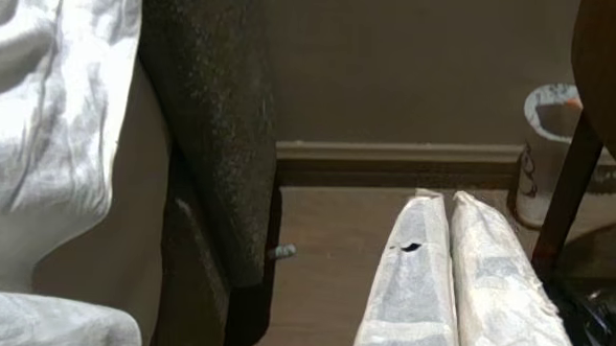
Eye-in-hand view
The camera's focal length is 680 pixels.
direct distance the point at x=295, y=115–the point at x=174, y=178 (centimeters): 37.2
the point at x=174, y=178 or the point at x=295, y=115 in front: point at x=174, y=178
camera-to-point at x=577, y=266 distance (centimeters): 87.1
